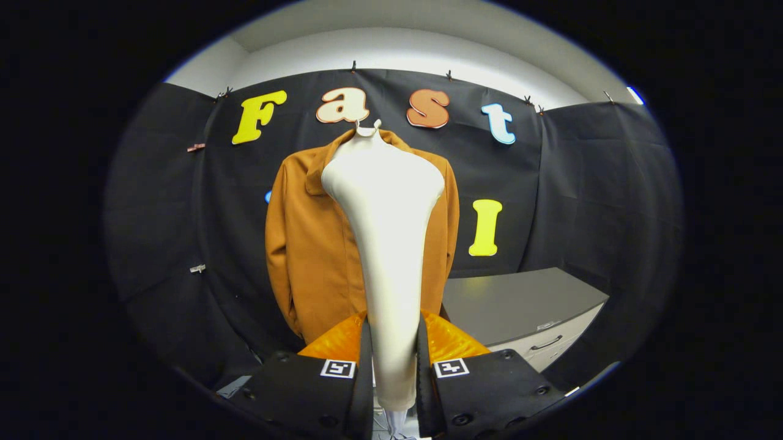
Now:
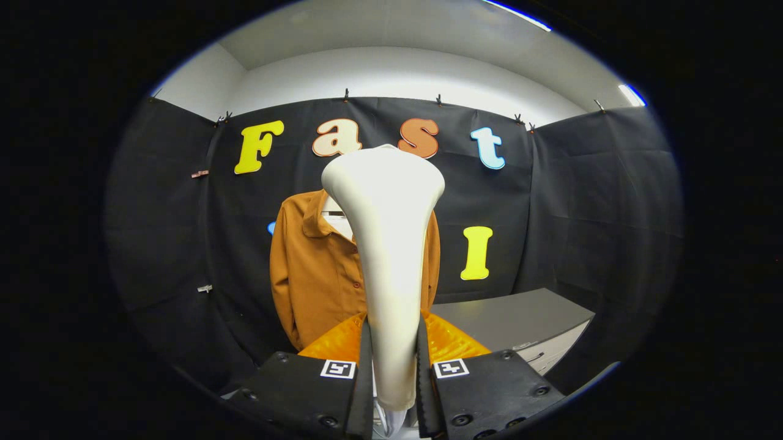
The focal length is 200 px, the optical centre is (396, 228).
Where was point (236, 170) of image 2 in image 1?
[234, 140]
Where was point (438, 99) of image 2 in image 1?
[448, 74]
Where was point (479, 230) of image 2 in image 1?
[488, 204]
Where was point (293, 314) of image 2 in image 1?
[290, 289]
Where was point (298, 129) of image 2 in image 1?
[301, 98]
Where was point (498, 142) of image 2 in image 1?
[508, 118]
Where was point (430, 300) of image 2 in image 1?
[447, 272]
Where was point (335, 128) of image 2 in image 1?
[341, 96]
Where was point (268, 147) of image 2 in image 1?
[269, 116]
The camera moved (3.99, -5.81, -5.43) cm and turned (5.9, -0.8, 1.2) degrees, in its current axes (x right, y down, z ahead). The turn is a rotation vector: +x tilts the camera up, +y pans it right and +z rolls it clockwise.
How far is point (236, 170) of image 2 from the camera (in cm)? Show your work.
Match in image 1: (234, 140)
Lens distortion: too large to triangulate
Estimated depth: about 73.9 cm
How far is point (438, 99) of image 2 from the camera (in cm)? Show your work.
Match in image 1: (448, 74)
Lens distortion: too large to triangulate
Estimated depth: about 86.3 cm
